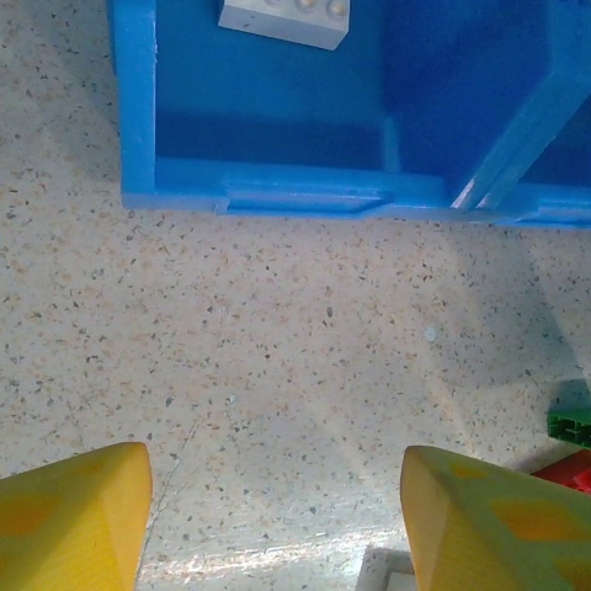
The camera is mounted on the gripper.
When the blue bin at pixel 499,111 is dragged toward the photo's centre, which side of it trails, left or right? right
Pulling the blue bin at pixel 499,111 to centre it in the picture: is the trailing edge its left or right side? right
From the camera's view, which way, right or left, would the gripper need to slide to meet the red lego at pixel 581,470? right
